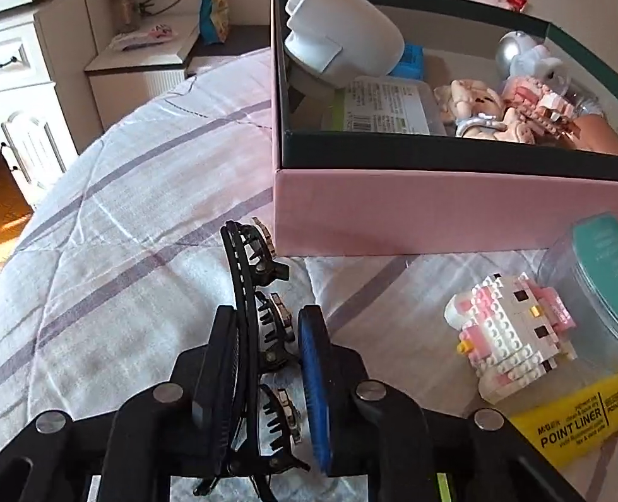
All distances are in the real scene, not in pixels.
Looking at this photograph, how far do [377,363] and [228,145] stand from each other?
131 millimetres

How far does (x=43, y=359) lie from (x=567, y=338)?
191 millimetres

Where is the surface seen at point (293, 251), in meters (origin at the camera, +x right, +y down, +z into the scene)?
(-0.006, 0.000, 0.152)

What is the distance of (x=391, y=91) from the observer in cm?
18.0

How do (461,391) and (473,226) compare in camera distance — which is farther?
(473,226)

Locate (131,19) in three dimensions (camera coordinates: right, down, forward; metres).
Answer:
(-0.538, -0.716, 0.958)

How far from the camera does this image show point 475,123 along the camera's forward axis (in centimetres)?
16.0

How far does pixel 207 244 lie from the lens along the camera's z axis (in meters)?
0.152

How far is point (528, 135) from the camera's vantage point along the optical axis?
15.0 centimetres

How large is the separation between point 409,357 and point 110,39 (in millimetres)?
1216

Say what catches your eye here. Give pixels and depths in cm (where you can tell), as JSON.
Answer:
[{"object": "pink box", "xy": [462, 213], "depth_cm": 14.1}, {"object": "black hair clip", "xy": [256, 301]}]

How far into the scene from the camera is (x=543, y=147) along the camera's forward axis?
123mm

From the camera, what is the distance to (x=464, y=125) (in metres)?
0.162

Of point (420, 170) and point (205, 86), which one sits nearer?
point (420, 170)

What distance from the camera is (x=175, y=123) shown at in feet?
0.669

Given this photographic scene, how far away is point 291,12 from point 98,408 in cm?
16.4

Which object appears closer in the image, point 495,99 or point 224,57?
point 495,99

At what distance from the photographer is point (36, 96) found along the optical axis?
724 mm
